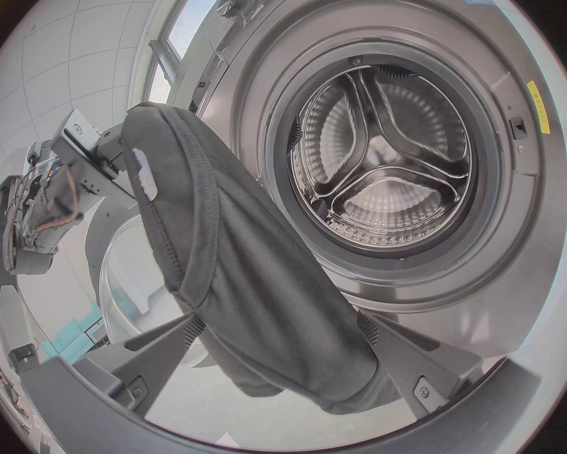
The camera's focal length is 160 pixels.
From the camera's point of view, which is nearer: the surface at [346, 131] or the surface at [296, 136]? The surface at [296, 136]
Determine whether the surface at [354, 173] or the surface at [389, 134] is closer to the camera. The surface at [389, 134]
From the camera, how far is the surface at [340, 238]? ~32.6 centimetres
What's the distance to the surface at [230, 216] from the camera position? ~9.1 centimetres
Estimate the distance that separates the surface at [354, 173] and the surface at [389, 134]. ~14.9 centimetres
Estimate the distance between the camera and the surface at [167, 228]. ~8.5 centimetres
